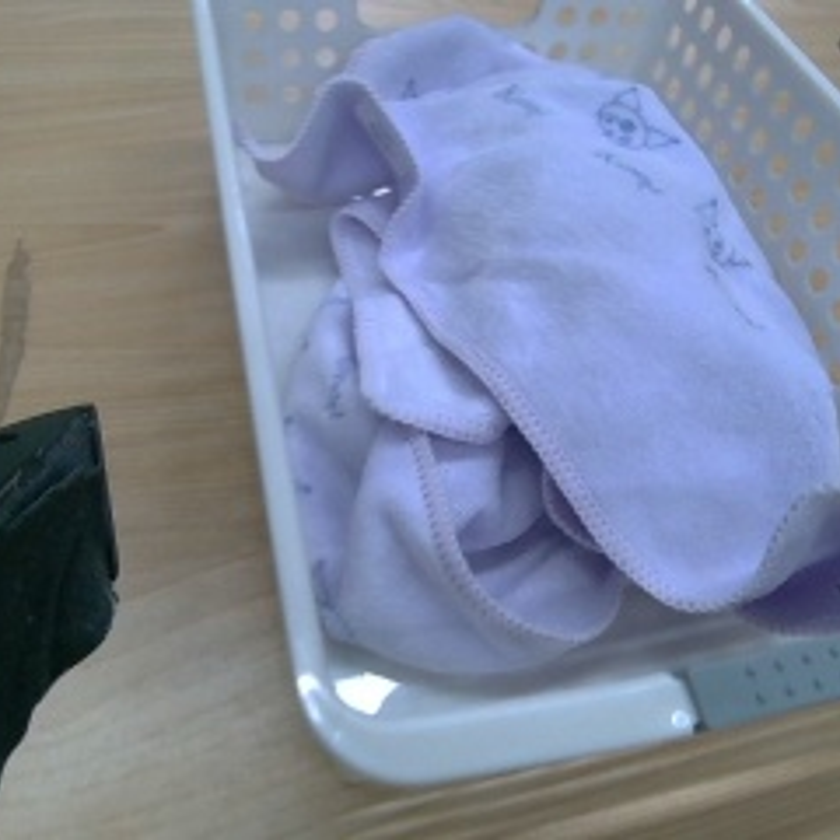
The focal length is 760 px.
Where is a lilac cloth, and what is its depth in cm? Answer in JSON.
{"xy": [561, 411], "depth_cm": 20.1}
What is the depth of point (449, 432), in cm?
20.4
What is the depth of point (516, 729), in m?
0.125
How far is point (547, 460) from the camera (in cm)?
19.8
